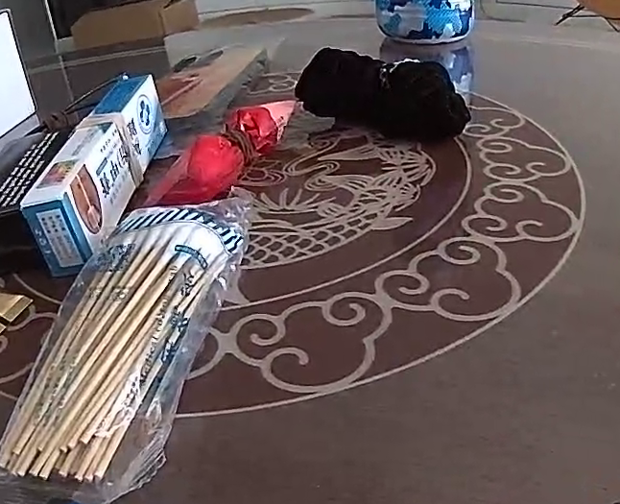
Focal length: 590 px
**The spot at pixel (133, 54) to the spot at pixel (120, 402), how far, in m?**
0.563 meters

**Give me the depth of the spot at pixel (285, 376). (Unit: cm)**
19.6 centimeters

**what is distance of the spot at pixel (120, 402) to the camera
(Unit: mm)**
178 millimeters

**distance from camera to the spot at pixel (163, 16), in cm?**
286.9 centimeters

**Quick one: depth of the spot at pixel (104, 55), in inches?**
26.7 inches

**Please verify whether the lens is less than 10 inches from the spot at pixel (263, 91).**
no

